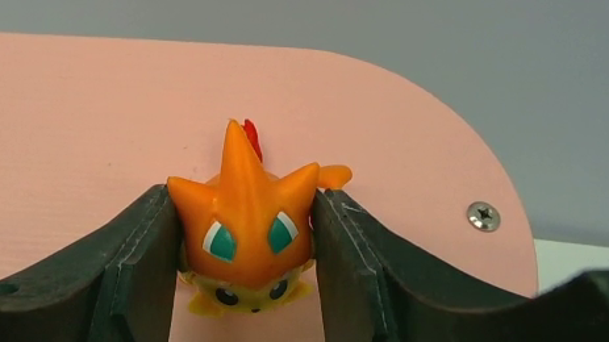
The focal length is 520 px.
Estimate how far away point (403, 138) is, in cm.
21.5
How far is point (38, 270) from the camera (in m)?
0.082
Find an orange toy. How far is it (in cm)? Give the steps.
Pixel: (247, 245)
Edge pixels: (171, 198), (311, 249)
Apparent size = √((311 - 171)² + (249 - 198)²) = 149 px
Real size ≈ 3.8 cm
Distance = focal length × real size / apparent size = 520 × 3.8 / 149 = 13.3 cm
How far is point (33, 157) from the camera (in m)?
0.203
